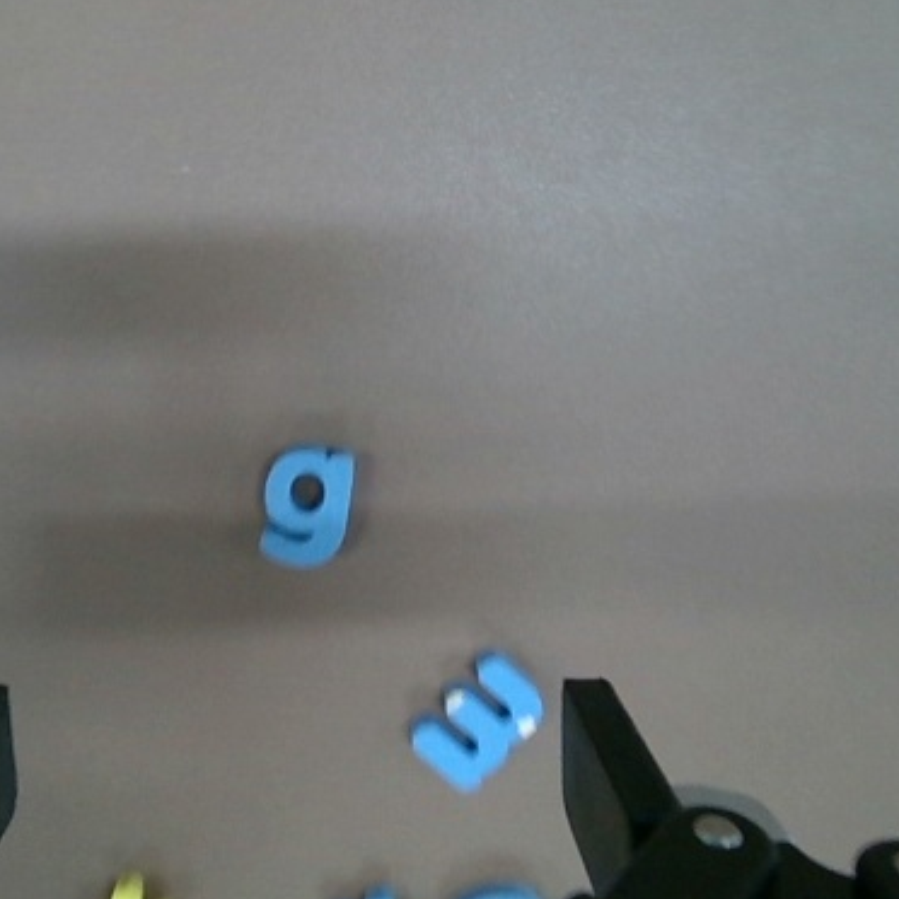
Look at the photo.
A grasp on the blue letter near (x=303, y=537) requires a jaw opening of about 2.3 cm.
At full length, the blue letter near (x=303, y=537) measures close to 3.3 cm.
